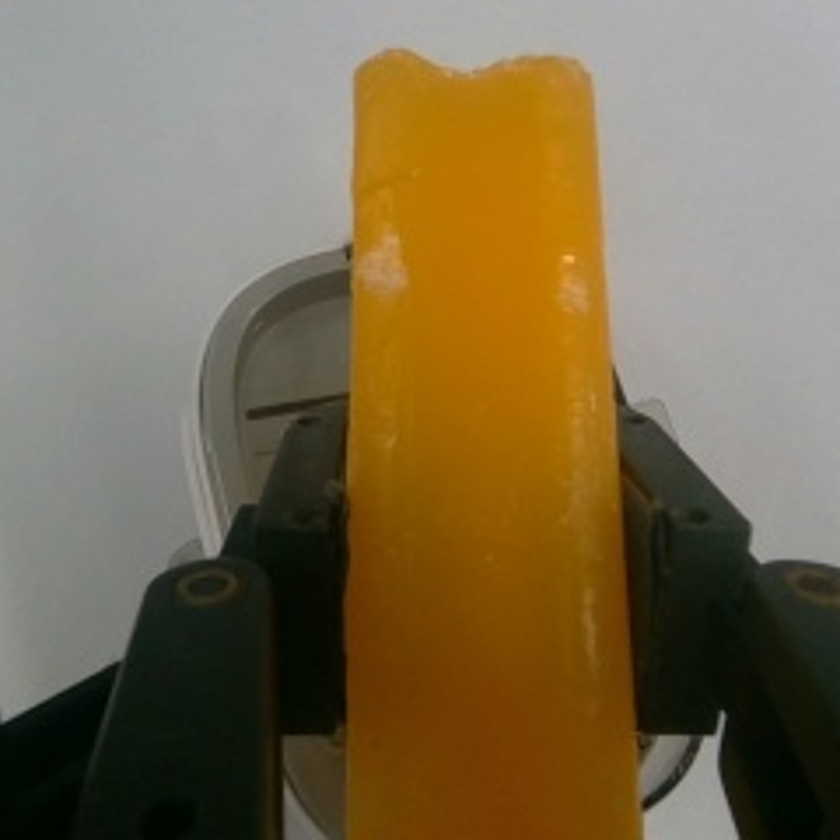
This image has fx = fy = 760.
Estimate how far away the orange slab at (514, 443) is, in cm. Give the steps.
Real size ~ 3.0 cm
Edge pixels: (348, 447), (617, 442)
Apparent size = sqrt((617 - 348)**2 + (447 - 442)**2) = 269 px
Depth = focal length * real size / apparent size = 760 * 3.0 / 269 = 8.5 cm
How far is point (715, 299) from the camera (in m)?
0.215
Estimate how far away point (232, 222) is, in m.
0.218
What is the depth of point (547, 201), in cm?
8.7
